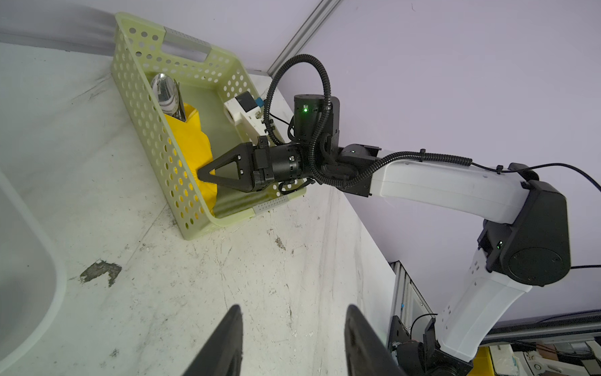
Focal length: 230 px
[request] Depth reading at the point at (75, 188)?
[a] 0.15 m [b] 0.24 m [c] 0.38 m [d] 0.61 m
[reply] b
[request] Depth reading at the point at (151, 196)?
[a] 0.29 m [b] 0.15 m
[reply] a
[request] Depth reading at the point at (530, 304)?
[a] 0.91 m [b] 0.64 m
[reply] b
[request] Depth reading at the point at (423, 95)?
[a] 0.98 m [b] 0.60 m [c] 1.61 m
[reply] b
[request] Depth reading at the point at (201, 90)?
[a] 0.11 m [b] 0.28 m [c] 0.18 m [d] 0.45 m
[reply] d
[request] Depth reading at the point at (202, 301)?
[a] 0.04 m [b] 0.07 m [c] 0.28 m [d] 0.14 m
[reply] c
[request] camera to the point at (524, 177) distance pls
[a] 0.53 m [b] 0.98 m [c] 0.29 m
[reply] c
